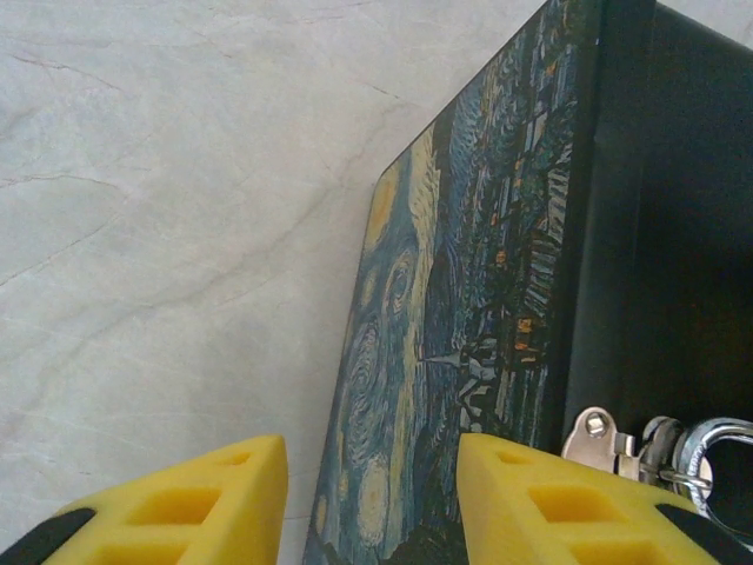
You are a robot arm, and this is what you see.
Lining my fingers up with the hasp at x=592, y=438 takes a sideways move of 4.4 cm right.
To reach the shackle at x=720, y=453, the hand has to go right.
